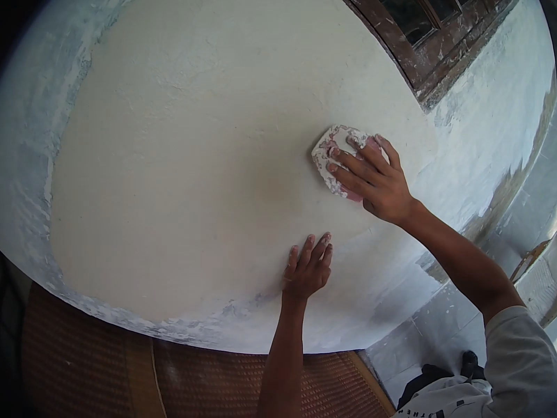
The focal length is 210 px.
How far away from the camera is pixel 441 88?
28.8 cm

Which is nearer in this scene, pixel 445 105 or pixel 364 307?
pixel 445 105

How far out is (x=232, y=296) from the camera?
1.500ft

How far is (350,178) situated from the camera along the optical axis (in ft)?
0.897

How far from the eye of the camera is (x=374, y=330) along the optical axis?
3.136ft

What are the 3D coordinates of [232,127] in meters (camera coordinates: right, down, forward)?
(-0.062, -0.106, 0.262)

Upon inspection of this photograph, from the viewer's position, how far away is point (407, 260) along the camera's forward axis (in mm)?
592

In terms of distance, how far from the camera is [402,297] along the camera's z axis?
774mm

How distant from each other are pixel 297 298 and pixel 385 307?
0.604m

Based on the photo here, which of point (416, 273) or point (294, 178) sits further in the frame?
point (416, 273)

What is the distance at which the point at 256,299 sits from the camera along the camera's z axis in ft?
1.582

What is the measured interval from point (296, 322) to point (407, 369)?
1139 mm

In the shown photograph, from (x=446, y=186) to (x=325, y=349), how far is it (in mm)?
938

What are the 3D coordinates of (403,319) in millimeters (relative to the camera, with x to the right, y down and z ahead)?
(757, 687, 1027)

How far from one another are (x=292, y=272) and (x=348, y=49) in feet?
1.347

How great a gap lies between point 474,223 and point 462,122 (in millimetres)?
587

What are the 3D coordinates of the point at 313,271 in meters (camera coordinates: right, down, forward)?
(0.070, 0.127, 0.419)

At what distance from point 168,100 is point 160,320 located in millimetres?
525

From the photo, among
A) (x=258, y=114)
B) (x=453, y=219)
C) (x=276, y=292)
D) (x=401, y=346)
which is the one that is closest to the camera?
(x=258, y=114)

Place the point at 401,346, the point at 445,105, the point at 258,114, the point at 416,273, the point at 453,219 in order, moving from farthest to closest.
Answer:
the point at 401,346 > the point at 416,273 > the point at 453,219 > the point at 445,105 > the point at 258,114

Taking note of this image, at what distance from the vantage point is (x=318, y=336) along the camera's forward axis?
0.746 m

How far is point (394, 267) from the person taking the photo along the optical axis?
593 mm

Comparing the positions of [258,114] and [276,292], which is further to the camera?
[276,292]
